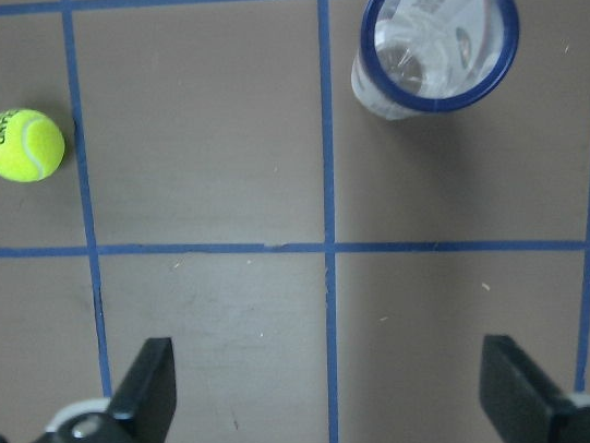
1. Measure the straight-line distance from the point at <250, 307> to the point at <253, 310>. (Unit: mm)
5 millimetres
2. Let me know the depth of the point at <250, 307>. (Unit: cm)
50.8 centimetres
